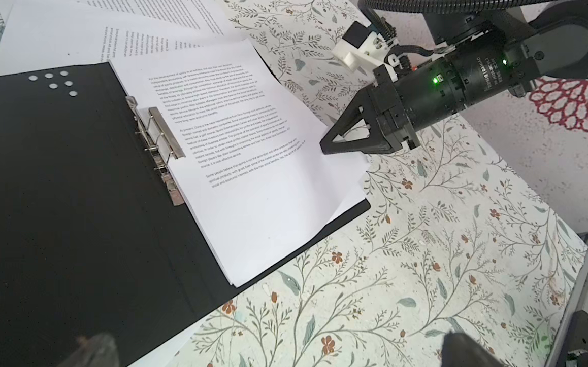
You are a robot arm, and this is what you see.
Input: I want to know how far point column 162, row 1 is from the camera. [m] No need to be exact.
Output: 0.51 metres
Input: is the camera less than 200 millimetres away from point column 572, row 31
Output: nope
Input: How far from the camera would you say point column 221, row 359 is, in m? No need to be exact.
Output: 0.30 metres
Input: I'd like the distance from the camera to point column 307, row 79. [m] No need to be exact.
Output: 0.55 metres
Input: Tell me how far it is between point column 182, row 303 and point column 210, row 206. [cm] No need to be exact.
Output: 10 centimetres
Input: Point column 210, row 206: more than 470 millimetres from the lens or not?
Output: nope
